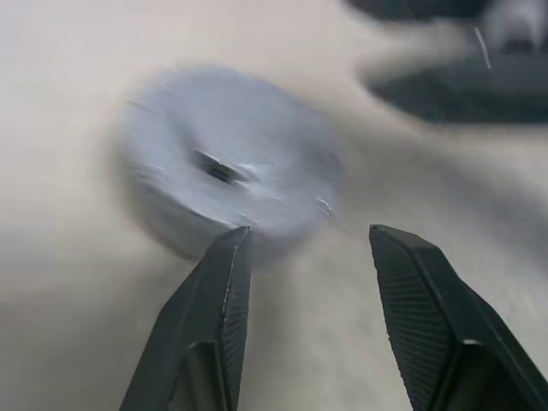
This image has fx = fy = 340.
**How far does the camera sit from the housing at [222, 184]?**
approx. 13.0 cm

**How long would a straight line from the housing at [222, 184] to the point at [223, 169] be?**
approx. 0.6 cm

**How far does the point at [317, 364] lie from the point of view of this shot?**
approx. 11.7 cm

